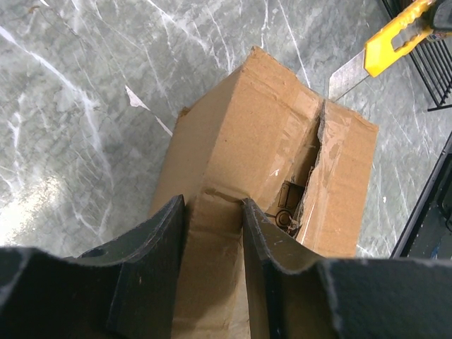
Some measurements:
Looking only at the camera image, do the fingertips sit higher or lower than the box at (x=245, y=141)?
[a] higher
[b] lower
[b] lower
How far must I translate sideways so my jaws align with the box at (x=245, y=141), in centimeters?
1.6cm right.
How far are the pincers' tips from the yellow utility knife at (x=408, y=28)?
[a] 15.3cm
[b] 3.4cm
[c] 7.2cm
[a] 15.3cm
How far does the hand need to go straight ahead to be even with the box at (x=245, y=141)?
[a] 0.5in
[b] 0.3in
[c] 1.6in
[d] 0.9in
[d] 0.9in
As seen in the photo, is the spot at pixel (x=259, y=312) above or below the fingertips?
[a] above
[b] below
[b] below
